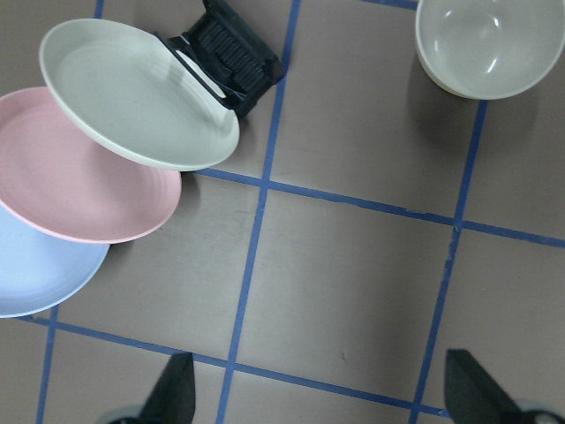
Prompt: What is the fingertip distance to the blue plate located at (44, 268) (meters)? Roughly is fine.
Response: 0.44 meters

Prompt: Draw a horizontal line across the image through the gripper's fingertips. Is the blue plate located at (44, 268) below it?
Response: no

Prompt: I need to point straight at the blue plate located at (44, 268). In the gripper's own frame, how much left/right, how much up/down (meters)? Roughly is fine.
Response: 0.30 meters left, 0.04 meters down

